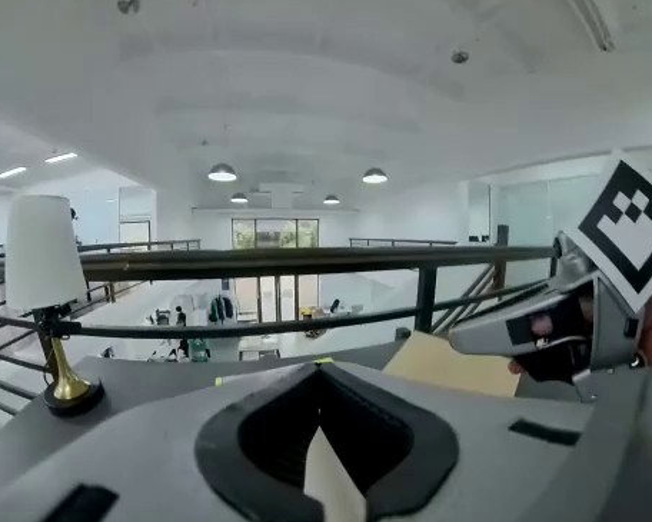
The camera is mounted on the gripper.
Compute the depth of the surface at 228,232 in camera coordinates. Use m. Answer: 6.73
Depth order question: does the surface at 381,110 come after the surface at 476,250 going away from the camera? Answer: yes
At what distance from the camera does the surface at 353,265 appear (m)? Answer: 0.67
